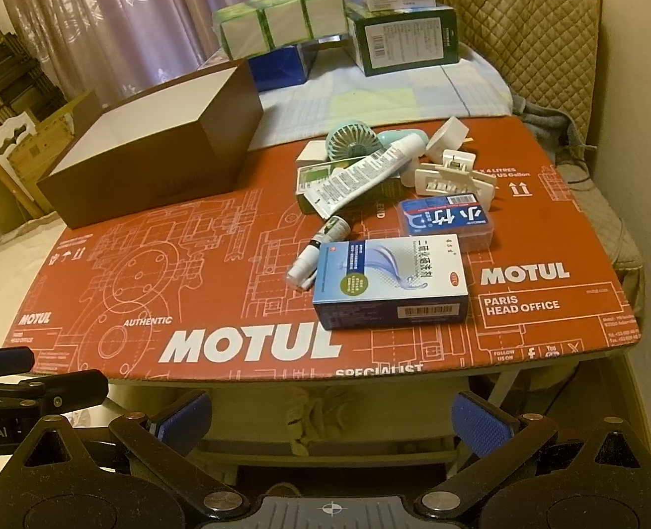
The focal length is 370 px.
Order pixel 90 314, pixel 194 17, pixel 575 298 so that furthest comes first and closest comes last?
pixel 194 17
pixel 90 314
pixel 575 298

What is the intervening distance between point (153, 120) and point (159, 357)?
0.458m

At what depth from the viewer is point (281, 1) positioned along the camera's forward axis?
558 mm

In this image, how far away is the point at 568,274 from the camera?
0.893 feet

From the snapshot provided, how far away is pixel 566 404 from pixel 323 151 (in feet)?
2.831

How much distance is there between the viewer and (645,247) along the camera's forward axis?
0.619 meters

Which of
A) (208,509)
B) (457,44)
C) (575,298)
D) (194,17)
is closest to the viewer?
(208,509)

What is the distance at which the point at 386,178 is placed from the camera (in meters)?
0.362

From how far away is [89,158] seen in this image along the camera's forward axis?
41.5 cm

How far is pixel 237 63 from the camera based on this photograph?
53.1 cm

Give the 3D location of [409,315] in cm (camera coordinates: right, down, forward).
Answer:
(6.2, 3.7, 26.5)

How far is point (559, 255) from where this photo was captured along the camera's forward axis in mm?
288

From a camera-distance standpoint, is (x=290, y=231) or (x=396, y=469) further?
(x=396, y=469)

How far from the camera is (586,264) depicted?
0.897ft

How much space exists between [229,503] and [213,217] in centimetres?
40.7

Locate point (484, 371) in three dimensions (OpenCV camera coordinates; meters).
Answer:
(0.117, 0.076, 0.246)

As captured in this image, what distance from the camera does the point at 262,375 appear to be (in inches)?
10.89

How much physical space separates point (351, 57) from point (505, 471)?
2.698 ft

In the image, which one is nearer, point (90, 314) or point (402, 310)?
point (402, 310)

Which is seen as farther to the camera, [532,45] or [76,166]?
[532,45]

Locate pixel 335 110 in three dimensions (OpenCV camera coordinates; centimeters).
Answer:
(1.5, -24.2, 55.0)

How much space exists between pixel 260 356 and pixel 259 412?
1.463 feet

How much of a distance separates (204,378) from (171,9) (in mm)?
1670
